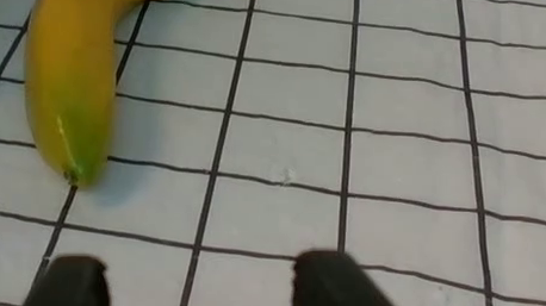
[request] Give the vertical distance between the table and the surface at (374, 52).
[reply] Its height is 0.0 inches.
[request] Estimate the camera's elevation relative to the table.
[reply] It's 10.0 inches up.
